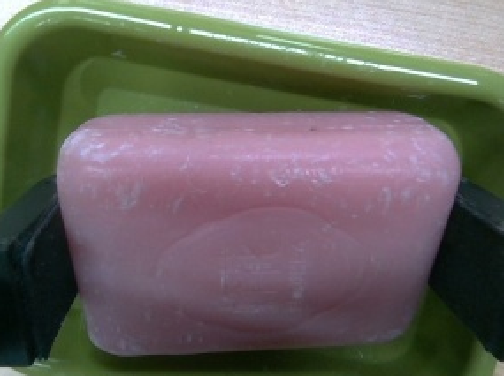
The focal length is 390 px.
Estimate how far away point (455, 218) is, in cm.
7.6
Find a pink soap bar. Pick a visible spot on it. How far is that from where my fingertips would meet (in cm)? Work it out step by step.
Where the fingertips would meet: at (257, 198), depth ~ 11.2 cm
Pink soap bar: at (255, 221), depth ~ 6.9 cm
Forward = object depth - fingertip depth = 6.9 - 11.2 = -4.3 cm
Right of the fingertips ~ -0.4 cm
Down from the fingertips ~ 0.2 cm
Straight-line distance = sqrt(forward**2 + right**2 + down**2) = sqrt((-4.3)**2 + (-0.4)**2 + 0.2**2) = 4.3 cm
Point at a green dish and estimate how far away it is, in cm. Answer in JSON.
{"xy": [94, 57], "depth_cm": 10.0}
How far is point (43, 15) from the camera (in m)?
0.076
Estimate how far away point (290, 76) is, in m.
0.092
